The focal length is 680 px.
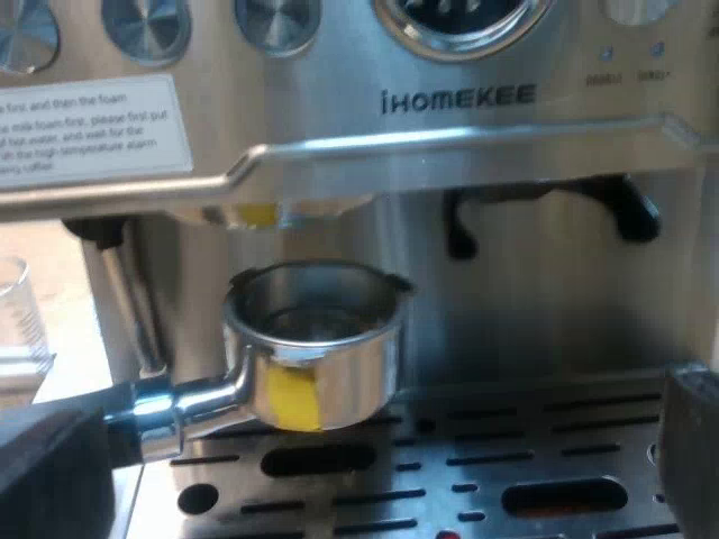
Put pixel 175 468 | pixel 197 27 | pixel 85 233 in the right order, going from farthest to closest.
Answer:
pixel 175 468, pixel 85 233, pixel 197 27

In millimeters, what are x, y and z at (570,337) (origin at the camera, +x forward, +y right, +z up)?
(360, 105, -29)

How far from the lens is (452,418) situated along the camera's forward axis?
0.351 m

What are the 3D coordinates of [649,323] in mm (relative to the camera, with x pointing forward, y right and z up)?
(357, 145, -22)

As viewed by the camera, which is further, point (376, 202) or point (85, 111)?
point (376, 202)

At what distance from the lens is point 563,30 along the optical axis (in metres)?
0.169

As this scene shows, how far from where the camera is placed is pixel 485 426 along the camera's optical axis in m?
0.346

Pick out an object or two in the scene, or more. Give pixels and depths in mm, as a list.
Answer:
- holder (320, 359): 207 mm

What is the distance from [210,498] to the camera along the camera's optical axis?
320 mm

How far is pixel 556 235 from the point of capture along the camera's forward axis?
0.328 m

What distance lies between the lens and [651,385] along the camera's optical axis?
362 millimetres

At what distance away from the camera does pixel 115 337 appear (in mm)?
343

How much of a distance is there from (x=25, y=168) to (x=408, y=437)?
0.734ft

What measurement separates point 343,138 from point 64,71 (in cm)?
6.8

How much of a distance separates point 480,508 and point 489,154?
7.11 inches

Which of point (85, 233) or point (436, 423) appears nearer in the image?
point (85, 233)

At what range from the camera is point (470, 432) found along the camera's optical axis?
0.342m

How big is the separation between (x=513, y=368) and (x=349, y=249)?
0.115 metres
